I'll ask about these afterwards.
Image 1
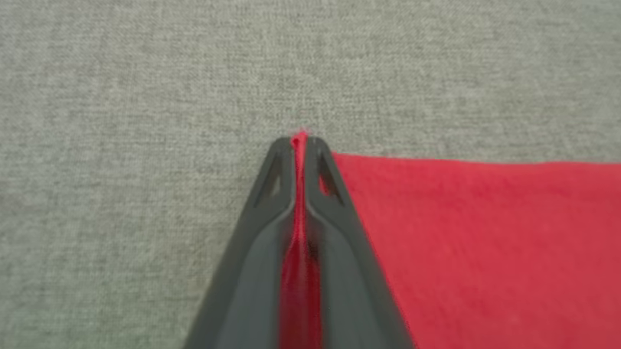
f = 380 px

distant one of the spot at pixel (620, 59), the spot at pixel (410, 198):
spot at pixel (620, 59)
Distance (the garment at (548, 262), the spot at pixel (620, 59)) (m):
0.077
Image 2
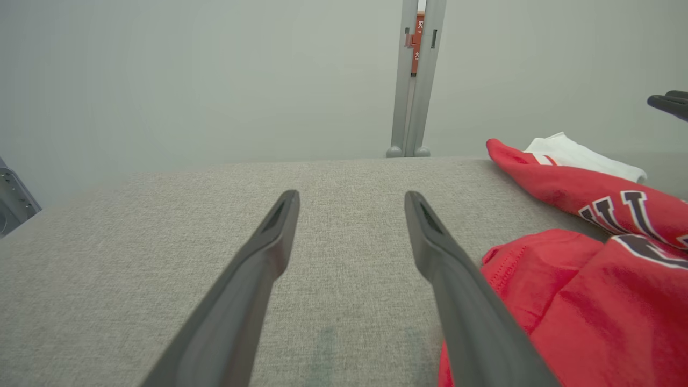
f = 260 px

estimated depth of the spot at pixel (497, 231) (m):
0.214
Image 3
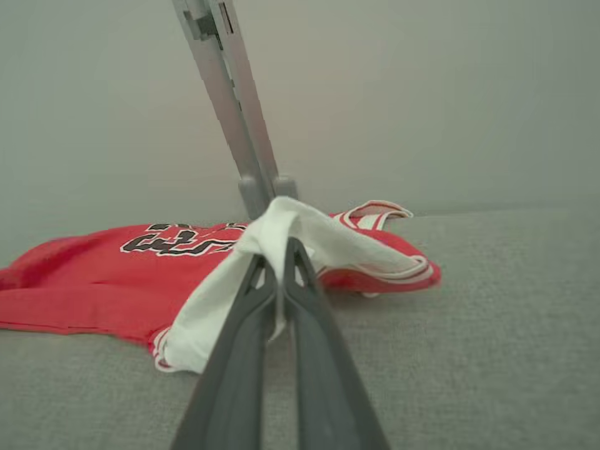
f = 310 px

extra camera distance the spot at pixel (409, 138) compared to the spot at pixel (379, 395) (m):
0.294
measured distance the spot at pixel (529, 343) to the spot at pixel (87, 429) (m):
0.262
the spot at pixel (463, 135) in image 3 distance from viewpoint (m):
0.457
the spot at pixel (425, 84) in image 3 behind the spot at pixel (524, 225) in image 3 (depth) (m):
0.154
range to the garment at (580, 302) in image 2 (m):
0.128
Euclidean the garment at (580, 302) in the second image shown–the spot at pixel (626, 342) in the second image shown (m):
0.024
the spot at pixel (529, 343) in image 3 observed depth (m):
0.186
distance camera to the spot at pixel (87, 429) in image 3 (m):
0.166
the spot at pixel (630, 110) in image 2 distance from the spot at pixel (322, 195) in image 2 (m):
0.841
